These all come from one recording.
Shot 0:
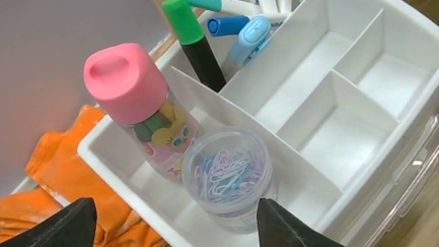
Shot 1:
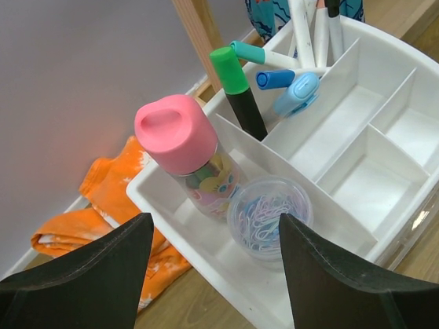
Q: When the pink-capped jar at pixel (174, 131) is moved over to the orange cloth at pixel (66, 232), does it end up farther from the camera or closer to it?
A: farther
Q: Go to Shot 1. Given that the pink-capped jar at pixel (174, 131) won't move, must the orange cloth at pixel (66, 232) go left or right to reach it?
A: right
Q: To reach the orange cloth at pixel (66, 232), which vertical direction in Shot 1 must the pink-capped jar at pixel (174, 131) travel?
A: down
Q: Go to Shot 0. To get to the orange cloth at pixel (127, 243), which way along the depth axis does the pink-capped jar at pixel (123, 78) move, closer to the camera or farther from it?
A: farther
